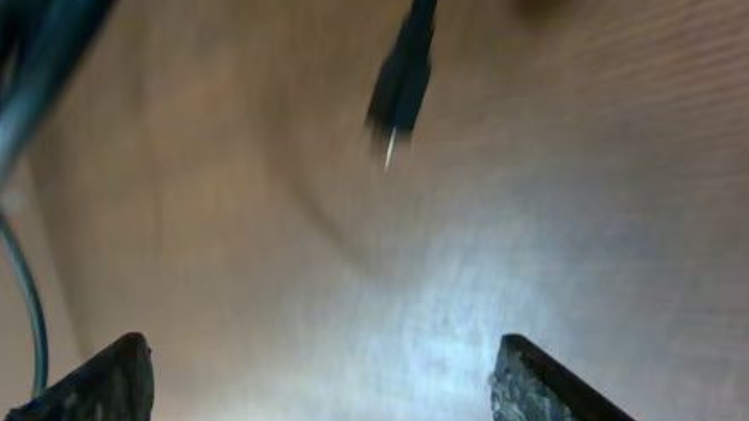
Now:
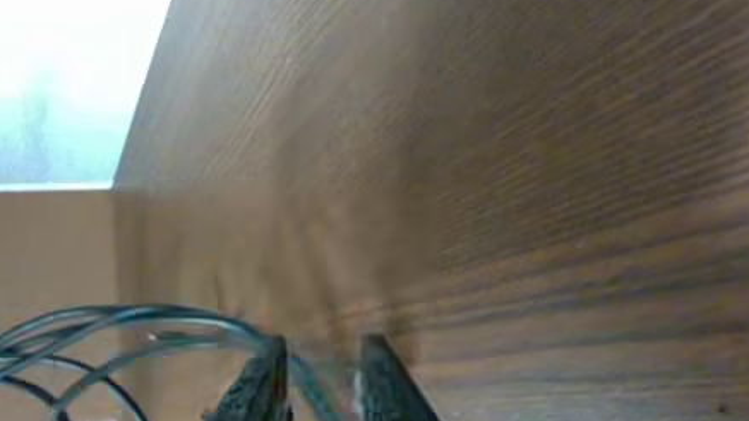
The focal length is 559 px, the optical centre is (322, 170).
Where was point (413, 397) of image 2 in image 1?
on the gripper
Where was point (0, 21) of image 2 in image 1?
out of view
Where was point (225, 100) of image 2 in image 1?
out of view
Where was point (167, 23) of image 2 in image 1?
out of view
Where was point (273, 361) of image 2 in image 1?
on the gripper
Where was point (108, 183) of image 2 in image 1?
out of view
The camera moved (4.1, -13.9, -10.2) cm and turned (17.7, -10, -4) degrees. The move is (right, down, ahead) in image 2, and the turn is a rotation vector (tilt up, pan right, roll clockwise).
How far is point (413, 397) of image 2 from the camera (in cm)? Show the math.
Same point in image 1: it moves with the camera, so can't triangulate
Depth ≈ 7.1 cm
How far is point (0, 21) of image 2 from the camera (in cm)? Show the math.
Same point in image 1: out of view, so can't triangulate
Depth ≈ 59.2 cm
